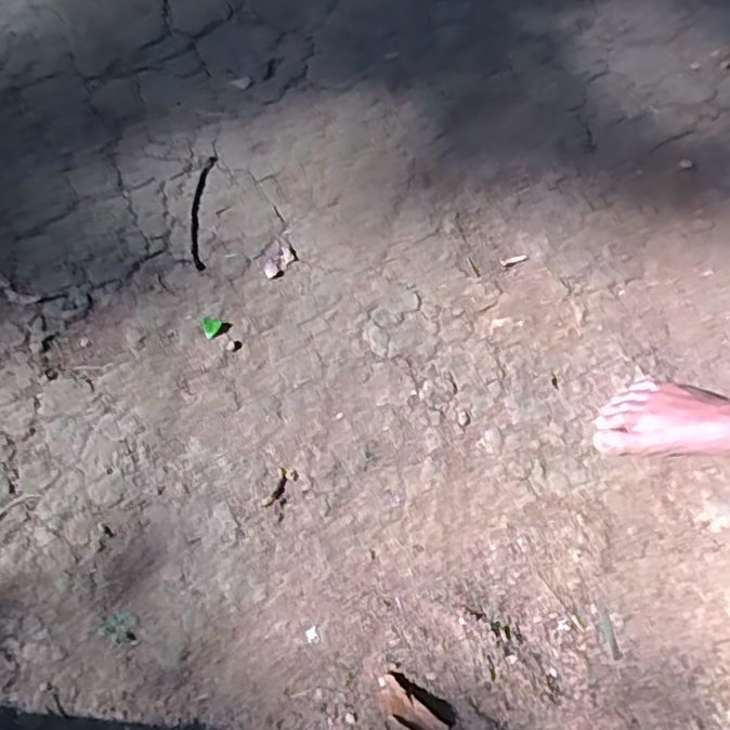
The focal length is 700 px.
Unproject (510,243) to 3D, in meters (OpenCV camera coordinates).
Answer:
(0.185, -0.155, 0.888)

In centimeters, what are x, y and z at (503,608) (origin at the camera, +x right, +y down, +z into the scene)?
(14.4, 25.4, 72.8)

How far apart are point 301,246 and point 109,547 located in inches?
16.60

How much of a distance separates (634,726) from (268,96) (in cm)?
87.0

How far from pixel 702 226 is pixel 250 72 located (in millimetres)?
646

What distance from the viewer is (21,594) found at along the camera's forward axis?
742 millimetres

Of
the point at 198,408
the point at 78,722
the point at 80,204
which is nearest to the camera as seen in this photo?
the point at 78,722

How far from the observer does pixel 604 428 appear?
0.780m

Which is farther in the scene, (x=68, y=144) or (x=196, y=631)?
(x=68, y=144)

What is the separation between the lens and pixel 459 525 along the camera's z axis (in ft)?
2.495

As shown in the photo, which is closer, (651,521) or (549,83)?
(651,521)

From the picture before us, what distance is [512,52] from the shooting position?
1.003 meters

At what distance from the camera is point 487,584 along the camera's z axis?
2.420 feet

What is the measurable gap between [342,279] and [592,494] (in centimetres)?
38.7

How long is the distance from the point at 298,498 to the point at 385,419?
0.133 meters

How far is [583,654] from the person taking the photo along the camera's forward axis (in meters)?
0.709

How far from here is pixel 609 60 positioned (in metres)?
0.976

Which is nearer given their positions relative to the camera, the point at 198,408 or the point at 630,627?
the point at 630,627

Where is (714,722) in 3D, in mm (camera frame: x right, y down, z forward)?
(345, 353, 688)

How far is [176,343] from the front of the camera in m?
0.846

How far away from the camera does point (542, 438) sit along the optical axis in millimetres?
786

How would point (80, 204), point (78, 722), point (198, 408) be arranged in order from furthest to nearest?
1. point (80, 204)
2. point (198, 408)
3. point (78, 722)

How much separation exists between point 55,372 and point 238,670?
0.407 metres
